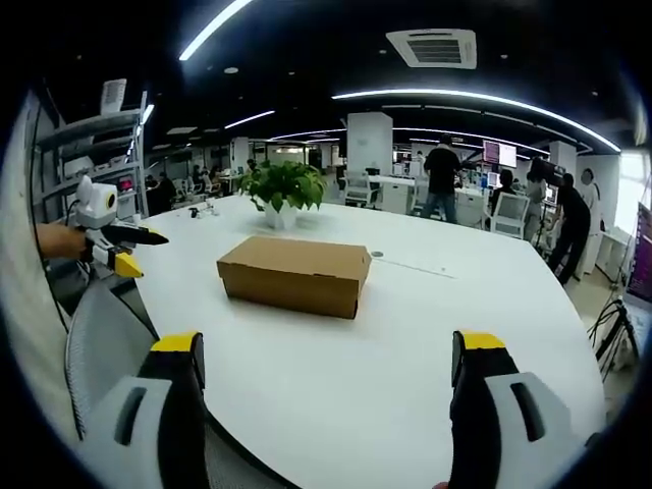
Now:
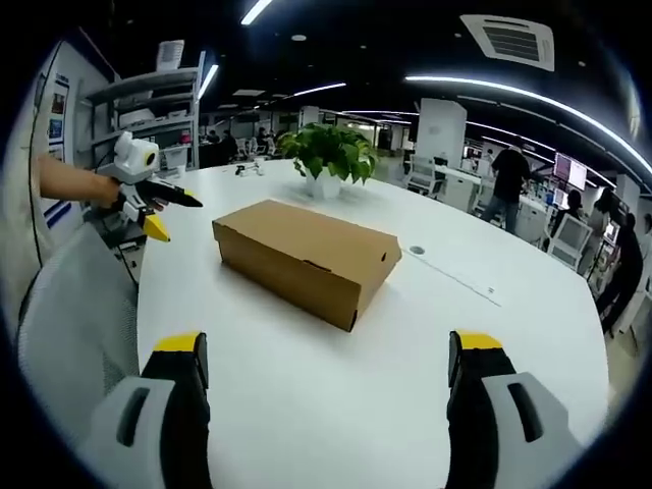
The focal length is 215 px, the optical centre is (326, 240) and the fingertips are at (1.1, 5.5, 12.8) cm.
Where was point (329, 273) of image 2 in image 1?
[334, 278]
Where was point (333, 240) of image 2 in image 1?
[324, 258]
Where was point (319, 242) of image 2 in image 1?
[314, 260]
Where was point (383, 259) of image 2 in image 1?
[363, 261]
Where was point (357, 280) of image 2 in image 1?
[354, 278]
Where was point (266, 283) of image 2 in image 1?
[272, 302]
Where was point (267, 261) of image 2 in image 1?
[274, 284]
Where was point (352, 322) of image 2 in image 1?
[355, 310]
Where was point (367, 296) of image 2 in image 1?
[359, 290]
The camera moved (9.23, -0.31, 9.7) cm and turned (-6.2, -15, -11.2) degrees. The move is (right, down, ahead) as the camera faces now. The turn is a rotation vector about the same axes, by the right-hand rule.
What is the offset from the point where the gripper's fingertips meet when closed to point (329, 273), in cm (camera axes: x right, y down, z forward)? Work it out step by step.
Same point in image 1: (334, 278)
Lens distortion: small
With the camera's turn undone = (334, 278) rotated by (6.2, 15, 11.2) degrees = (386, 262)
Parallax in x = 386 - 329 = 57 px
Pixels from centre = 386 - 326 = 60 px
Depth = (focal length * move right - pixels from centre * move ahead) / parallax = (215 * 9.23 - 60 * 9.7) / 57 = (1984.45 - 582) / 57 = 1402.45 / 57 = 24.6 cm
Right of the camera = (x - centre x) * depth / focal length = (329 - 326) * 24.6 / 215 = 0.3 cm
Down from the camera = (y - centre y) * depth / focal length = (273 - 240) * 24.6 / 215 = 3.8 cm
Offset = (right, down, depth) - fingertips = (0.3, 3.8, 24.6) - (1.1, 5.5, 12.8) = (-0.8, -1.7, 11.8) cm
Between the fingers? no
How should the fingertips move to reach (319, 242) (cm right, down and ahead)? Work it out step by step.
Same point in image 1: (314, 260)
Lens distortion: small
With the camera's turn undone = (314, 260) rotated by (6.2, 15, 11.2) degrees = (369, 240)
Parallax in x = 369 - 319 = 50 px
Pixels from centre = 369 - 326 = 43 px
Depth = (focal length * move right - pixels from centre * move ahead) / parallax = (215 * 9.23 - 43 * 9.7) / 50 = (1984.45 - 417.1) / 50 = 1567.35 / 50 = 31.3 cm
Right of the camera = (x - centre x) * depth / focal length = (319 - 326) * 31.3 / 215 = -1.0 cm
Down from the camera = (y - centre y) * depth / focal length = (242 - 240) * 31.3 / 215 = 0.3 cm
Offset = (right, down, depth) - fingertips = (-1.0, 0.3, 31.3) - (1.1, 5.5, 12.8) = (-2.1, -5.2, 18.5) cm
Between the fingers? no
